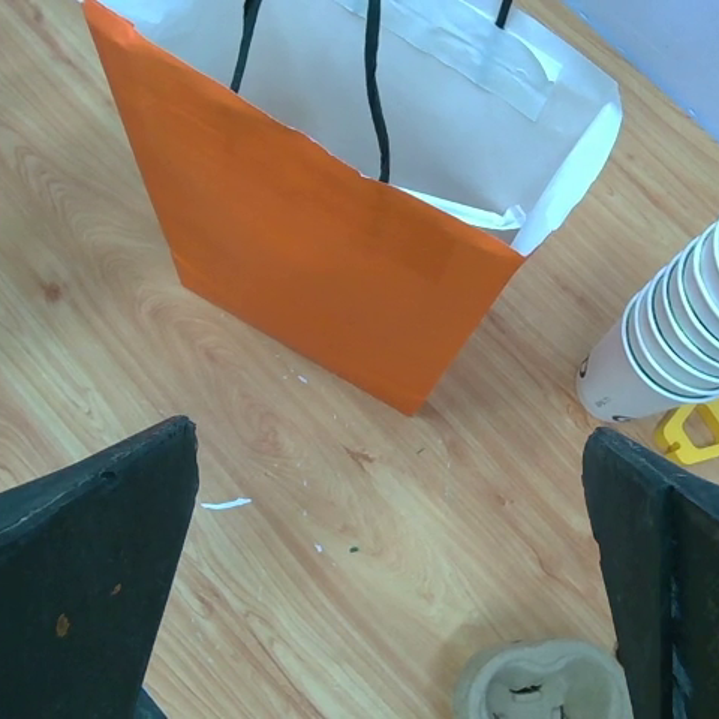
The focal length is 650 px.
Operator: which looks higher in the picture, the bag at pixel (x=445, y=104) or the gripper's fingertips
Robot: the bag at pixel (x=445, y=104)
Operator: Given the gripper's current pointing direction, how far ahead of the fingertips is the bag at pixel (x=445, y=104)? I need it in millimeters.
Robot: 261 millimeters
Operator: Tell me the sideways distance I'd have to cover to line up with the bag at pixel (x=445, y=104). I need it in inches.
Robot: right 0.9 inches
